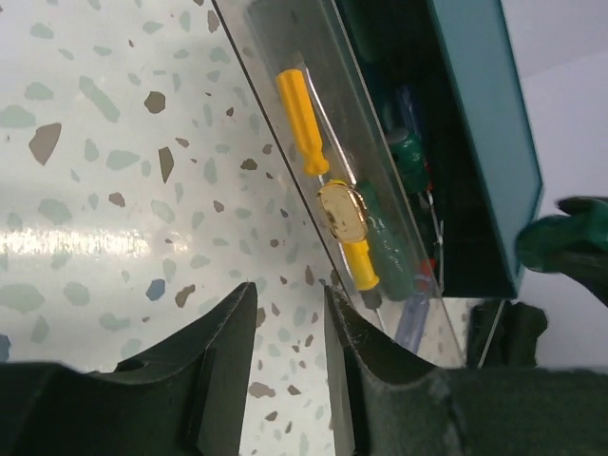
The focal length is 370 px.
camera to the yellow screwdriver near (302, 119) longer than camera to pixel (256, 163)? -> Nope.
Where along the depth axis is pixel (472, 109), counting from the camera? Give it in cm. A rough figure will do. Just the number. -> 30
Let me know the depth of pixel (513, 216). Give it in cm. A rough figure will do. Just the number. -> 36
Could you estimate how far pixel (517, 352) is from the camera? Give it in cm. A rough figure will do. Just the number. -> 66
